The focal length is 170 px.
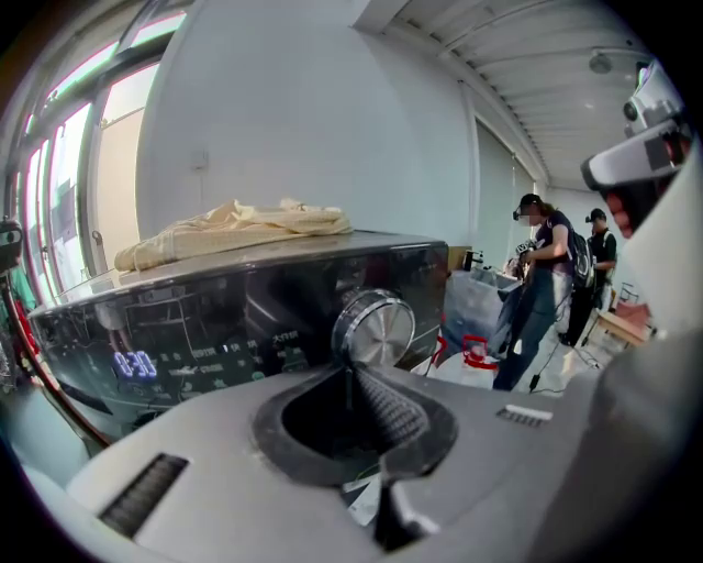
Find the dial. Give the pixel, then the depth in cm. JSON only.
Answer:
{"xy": [376, 327], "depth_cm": 11.2}

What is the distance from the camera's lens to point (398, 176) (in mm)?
898

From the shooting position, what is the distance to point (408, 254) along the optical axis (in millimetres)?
127

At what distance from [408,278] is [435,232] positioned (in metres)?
1.241

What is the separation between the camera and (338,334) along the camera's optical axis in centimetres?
11.0

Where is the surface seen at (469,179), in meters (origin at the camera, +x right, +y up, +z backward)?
(1.056, 0.891, -1.145)

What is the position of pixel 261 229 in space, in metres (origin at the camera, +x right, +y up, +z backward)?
(-0.121, 0.070, -0.206)

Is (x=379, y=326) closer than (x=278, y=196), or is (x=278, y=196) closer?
(x=379, y=326)

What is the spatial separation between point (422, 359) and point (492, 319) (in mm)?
1223

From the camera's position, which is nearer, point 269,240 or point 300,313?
point 300,313

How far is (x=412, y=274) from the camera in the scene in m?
0.131

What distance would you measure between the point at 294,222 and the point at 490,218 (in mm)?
2458

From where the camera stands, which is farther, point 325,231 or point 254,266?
point 325,231

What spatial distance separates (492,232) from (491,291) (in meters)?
1.470

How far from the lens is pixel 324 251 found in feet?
0.358

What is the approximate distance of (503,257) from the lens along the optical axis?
2154 millimetres

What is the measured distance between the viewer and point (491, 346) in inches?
40.38

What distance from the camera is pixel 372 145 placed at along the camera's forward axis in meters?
0.779
